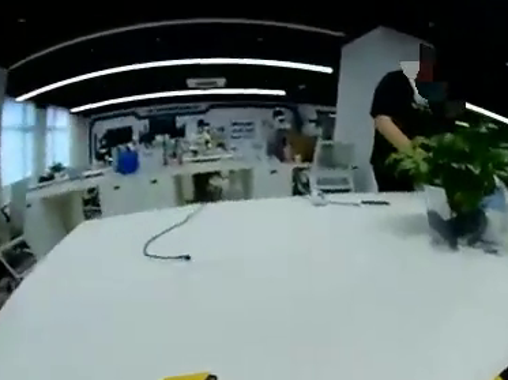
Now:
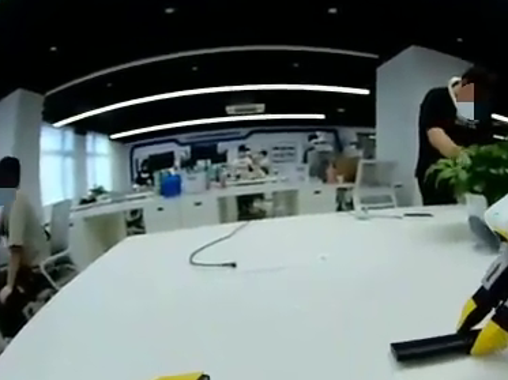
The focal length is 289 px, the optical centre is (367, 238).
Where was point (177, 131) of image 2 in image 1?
[137, 104]
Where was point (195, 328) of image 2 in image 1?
[154, 333]
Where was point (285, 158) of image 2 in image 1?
[243, 134]
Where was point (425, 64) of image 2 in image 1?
[392, 46]
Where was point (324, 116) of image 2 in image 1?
[285, 92]
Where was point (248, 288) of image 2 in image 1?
[205, 284]
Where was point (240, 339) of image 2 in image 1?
[200, 346]
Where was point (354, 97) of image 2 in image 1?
[317, 74]
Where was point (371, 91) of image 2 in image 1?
[334, 70]
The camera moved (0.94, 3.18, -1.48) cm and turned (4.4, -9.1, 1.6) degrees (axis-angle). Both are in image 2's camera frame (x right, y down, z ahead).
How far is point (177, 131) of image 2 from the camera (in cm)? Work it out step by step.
Match in image 1: (137, 104)
Lens distortion: too large to triangulate
Estimated depth: about 407.4 cm
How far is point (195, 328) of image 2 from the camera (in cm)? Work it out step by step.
Match in image 1: (154, 333)
Lens distortion: too large to triangulate
Estimated depth: about 34.1 cm
